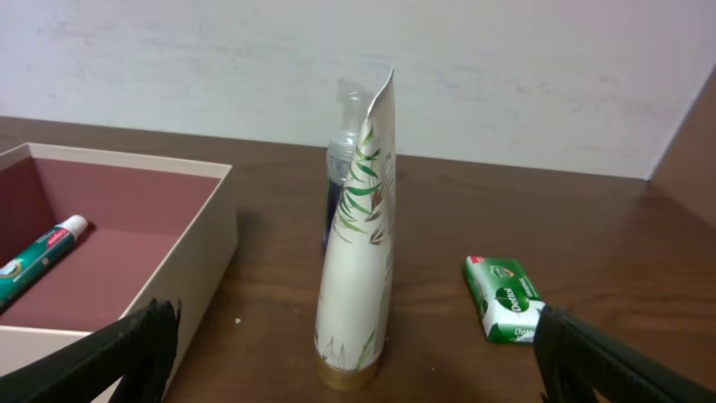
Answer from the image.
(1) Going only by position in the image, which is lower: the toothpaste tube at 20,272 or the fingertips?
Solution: The fingertips.
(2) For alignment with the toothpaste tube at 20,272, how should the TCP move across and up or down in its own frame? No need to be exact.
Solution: 0.27 metres left / 0.10 metres down.
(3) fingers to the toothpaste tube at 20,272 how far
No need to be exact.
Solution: Roughly 0.33 metres.
